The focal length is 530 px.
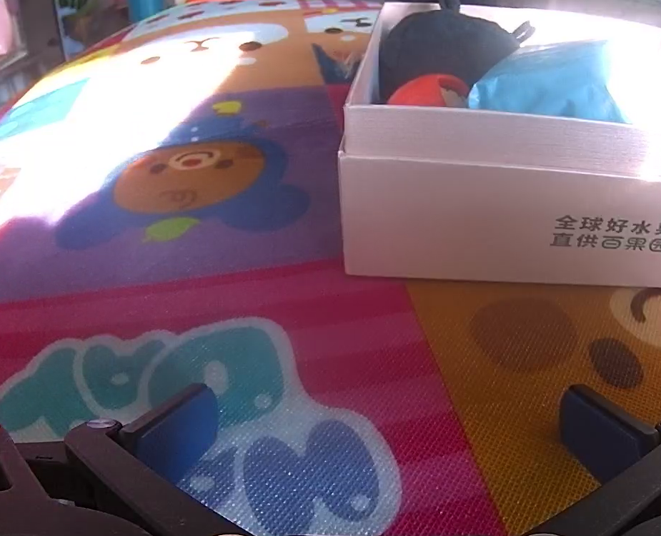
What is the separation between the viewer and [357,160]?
0.18 m

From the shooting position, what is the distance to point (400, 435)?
0.491 ft

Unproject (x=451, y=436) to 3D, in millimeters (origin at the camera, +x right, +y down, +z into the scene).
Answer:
(35, 49, 148)

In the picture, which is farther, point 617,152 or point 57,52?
point 57,52

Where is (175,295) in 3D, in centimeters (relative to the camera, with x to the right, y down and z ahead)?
(-6.2, 1.1, 20.6)

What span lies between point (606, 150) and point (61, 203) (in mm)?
268

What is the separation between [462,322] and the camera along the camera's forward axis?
18.5cm

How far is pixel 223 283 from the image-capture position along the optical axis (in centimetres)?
21.1

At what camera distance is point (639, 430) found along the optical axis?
0.305ft

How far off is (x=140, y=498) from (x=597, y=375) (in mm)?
145

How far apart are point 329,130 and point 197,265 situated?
139mm

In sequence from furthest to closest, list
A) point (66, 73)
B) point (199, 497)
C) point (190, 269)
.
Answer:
point (66, 73), point (190, 269), point (199, 497)

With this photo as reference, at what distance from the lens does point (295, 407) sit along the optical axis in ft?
0.53

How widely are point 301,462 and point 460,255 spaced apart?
0.314ft

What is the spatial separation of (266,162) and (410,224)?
0.414 feet

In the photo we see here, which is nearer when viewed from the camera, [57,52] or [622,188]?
[622,188]

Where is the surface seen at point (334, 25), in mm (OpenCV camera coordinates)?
(0, -229, 470)

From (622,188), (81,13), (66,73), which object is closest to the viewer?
(622,188)

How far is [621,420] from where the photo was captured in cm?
10.1

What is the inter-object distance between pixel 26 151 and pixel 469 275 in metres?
0.32

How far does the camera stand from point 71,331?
0.627 feet

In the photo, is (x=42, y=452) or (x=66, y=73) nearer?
(x=42, y=452)

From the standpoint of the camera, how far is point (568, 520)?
64 mm
